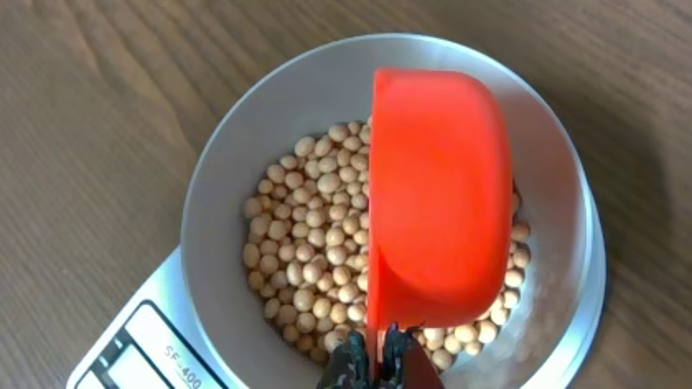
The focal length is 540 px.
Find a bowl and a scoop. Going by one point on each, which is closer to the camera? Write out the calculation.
Bowl: at (313, 93), depth ≈ 18.3 cm
Scoop: at (442, 178), depth ≈ 10.8 cm
Compare the depths: 10.8 < 18.3
Answer: scoop
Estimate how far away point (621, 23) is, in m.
0.244
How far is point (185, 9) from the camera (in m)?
0.296
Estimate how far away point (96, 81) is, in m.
0.294
